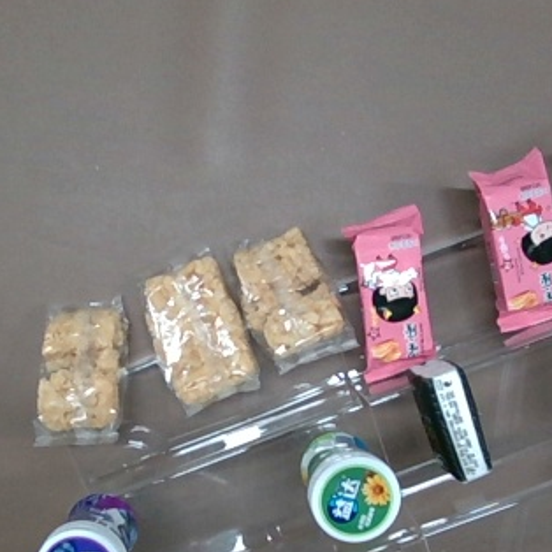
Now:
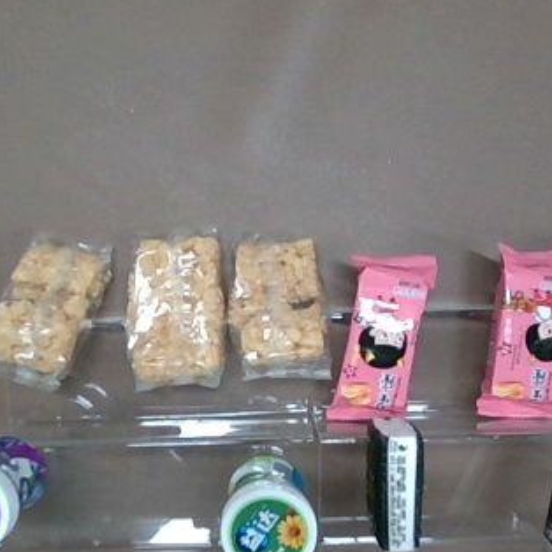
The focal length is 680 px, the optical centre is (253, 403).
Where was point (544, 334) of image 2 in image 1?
[538, 240]
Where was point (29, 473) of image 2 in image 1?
[121, 520]
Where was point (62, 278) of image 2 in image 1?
[87, 339]
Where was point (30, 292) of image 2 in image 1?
[63, 361]
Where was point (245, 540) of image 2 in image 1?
[337, 512]
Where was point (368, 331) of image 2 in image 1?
[378, 291]
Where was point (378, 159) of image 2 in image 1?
[332, 134]
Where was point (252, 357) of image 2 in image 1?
[281, 351]
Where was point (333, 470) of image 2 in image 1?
[388, 427]
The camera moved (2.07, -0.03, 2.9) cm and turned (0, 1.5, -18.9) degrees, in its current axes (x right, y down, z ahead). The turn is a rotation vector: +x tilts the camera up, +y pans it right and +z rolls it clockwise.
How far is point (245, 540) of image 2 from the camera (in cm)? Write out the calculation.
In image 1: (337, 512)
Lens distortion: small
With the camera's turn undone = (337, 512) rotated by (0, -1.5, 18.9) degrees = (280, 530)
Disparity in x = 280 − 245 = 35 px
Pixels from centre = 280 − 253 = 27 px
Depth = (focal length × move right − pixels from centre × move ahead) / disparity = (680 × 2.07 − 27 × 2.9) / 35 = (1407.6 − 78.3) / 35 = 1329.3 / 35 = 38.0 cm
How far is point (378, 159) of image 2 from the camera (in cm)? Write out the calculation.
In image 1: (332, 134)
Lens distortion: small
With the camera's turn undone = (332, 134) rotated by (0, -1.5, 18.9) degrees = (397, 172)
Disparity in x = 397 − 378 = 19 px
Pixels from centre = 397 − 253 = 144 px
Depth = (focal length × move right − pixels from centre × move ahead) / disparity = (680 × 2.07 − 144 × 2.9) / 19 = (1407.6 − 417.6) / 19 = 990 / 19 = 52.1 cm
